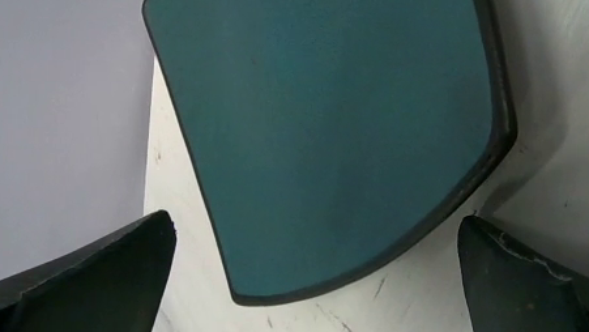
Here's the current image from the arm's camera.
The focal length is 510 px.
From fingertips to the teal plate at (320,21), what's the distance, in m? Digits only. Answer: 0.07
